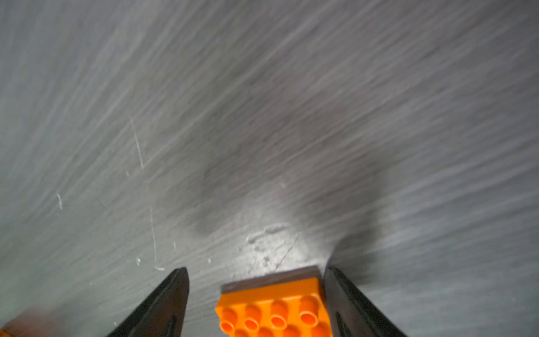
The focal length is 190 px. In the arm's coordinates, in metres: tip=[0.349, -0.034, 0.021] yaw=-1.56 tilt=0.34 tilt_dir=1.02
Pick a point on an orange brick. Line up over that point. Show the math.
Orange brick: pixel (279, 310)
Where the gripper would land: (267, 265)
Gap right in the picture ≈ 0.010 m
Gap up in the picture ≈ -0.015 m
Picture right, in the arm's axes = (cos(yaw), sin(yaw)) = (cos(-1.56), sin(-1.56)) = (0.011, -1.000)
Picture up, in the arm's axes = (-sin(yaw), cos(yaw)) = (1.000, 0.011)
Move = gap right × picture right + gap up × picture up = 0.010 × (0.011, -1.000) + (-0.015) × (1.000, 0.011) = (-0.015, -0.010) m
Target = tip + move = (0.349, -0.034) + (-0.015, -0.010) = (0.334, -0.044) m
Distance to move = √((-0.015)² + (-0.010)²) = 0.018 m
Lined up before the move (within 0.02 m)? 0.018 < 0.02, so yes
